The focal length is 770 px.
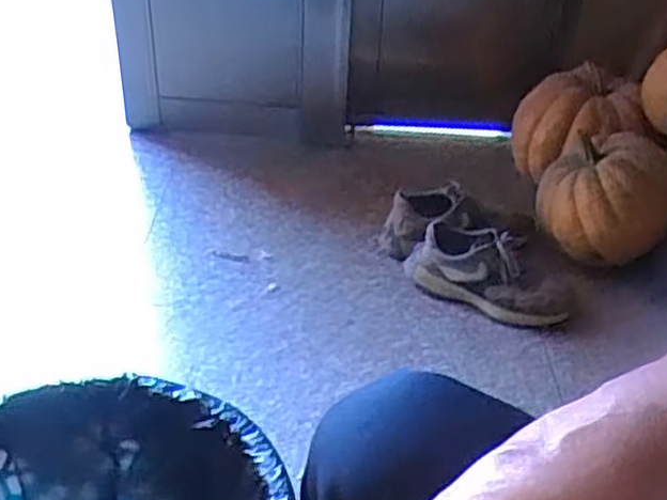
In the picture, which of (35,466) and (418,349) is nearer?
(35,466)

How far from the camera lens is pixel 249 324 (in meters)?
1.10

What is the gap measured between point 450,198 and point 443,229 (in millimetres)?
70

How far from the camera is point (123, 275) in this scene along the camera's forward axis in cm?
137.4

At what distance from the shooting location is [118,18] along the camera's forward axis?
1.45 meters

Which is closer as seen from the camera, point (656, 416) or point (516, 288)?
point (656, 416)

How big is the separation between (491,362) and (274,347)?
0.984 ft

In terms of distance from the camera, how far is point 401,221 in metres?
1.20

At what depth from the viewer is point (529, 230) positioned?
1177 millimetres

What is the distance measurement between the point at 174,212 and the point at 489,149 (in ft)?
2.30

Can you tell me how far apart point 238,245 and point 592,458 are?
0.98 metres

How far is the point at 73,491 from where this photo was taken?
621 mm

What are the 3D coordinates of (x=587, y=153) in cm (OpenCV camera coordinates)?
(39.6, -15.1, 117.0)

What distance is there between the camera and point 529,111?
128.9cm

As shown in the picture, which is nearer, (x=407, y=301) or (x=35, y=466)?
(x=35, y=466)

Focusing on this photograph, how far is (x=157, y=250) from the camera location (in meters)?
1.23

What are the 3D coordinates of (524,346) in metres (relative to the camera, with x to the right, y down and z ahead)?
(0.271, 0.137, 1.067)

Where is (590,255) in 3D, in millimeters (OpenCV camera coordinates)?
(405, 9, 1177)

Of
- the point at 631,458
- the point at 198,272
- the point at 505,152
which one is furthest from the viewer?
the point at 505,152

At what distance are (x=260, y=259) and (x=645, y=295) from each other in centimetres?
59.5

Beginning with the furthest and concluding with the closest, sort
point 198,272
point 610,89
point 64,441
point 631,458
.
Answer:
point 610,89 → point 198,272 → point 64,441 → point 631,458

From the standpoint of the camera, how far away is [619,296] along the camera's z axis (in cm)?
112.3

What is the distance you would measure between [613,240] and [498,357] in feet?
0.86
